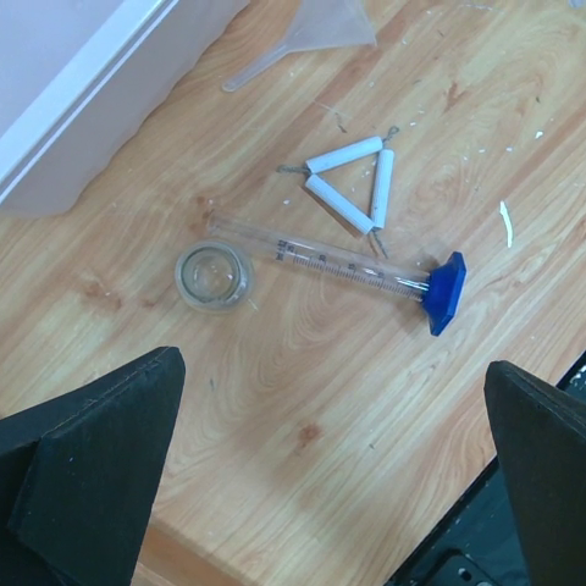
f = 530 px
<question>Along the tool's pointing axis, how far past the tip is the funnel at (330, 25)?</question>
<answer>0.302 meters</answer>
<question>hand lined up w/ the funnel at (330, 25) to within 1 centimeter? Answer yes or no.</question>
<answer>No</answer>
